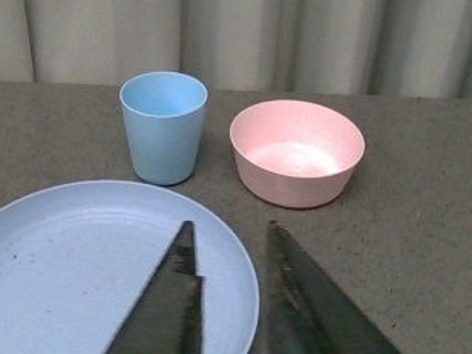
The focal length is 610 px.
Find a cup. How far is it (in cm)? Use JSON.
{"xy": [163, 103], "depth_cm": 57.6}
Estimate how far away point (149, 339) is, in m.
0.07
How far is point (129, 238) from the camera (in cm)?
49.1
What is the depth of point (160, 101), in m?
0.58
